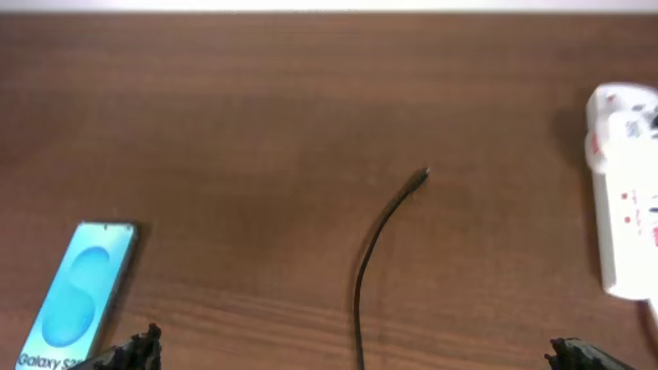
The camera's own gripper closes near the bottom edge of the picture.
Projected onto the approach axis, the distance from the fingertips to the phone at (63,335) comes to 20.6 centimetres.
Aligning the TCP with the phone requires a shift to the left.
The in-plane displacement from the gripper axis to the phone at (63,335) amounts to 26.4 centimetres left and 18.0 centimetres down.
